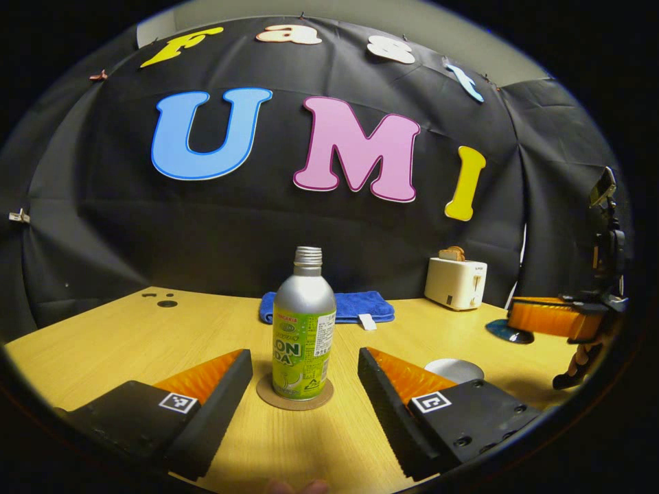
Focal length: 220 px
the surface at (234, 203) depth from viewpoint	20.5 in
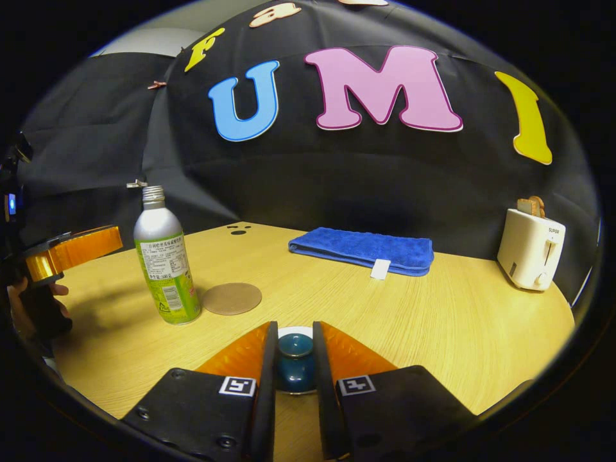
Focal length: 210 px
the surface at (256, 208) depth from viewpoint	30.8 in
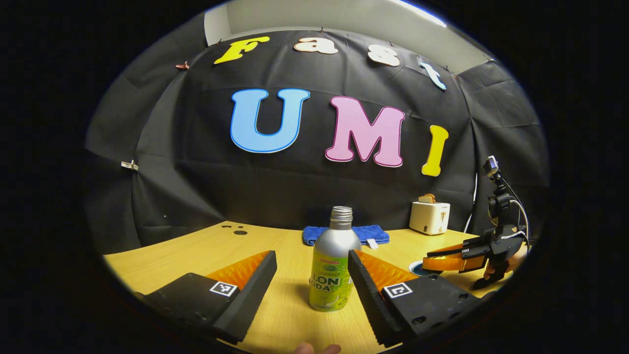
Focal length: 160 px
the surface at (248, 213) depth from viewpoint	24.4 in
